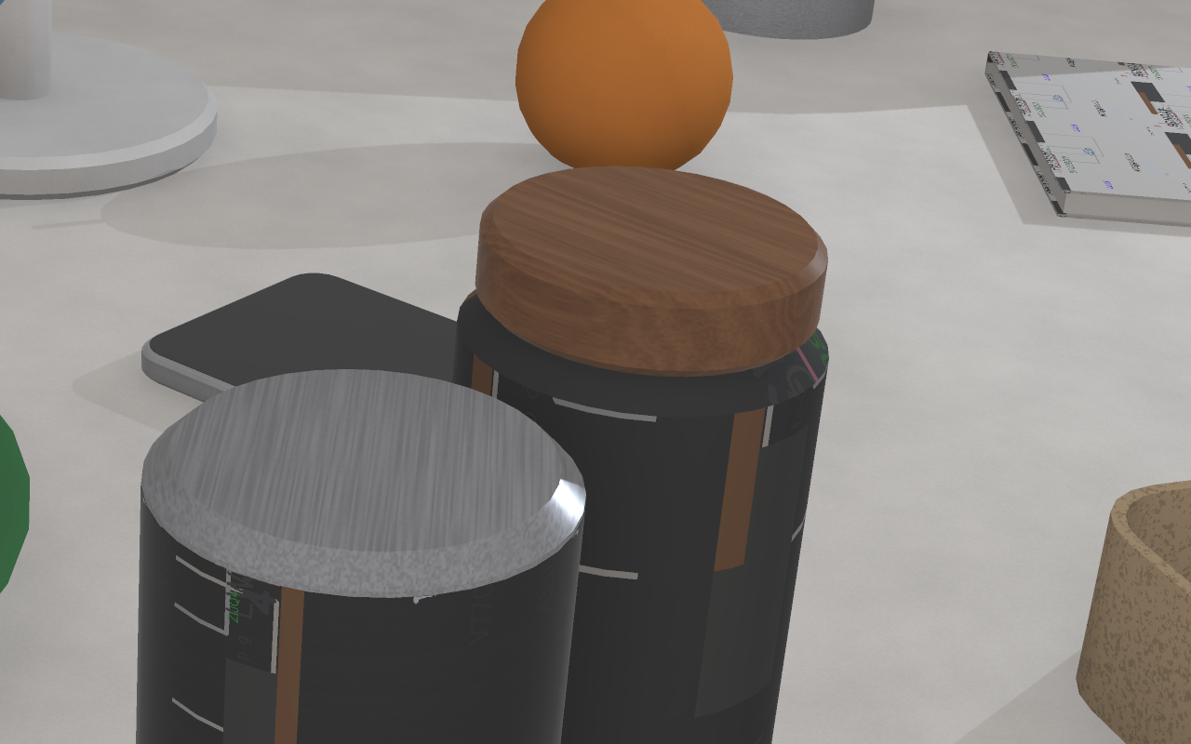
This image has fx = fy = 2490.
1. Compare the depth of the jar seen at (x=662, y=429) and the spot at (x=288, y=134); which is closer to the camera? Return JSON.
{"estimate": "jar seen at (x=662, y=429)"}
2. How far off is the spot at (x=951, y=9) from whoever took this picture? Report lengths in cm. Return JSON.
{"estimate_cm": 104.1}
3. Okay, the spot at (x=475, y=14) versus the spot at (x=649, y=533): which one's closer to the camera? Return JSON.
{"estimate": "spot at (x=649, y=533)"}
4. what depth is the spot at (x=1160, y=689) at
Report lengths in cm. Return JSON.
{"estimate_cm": 53.0}
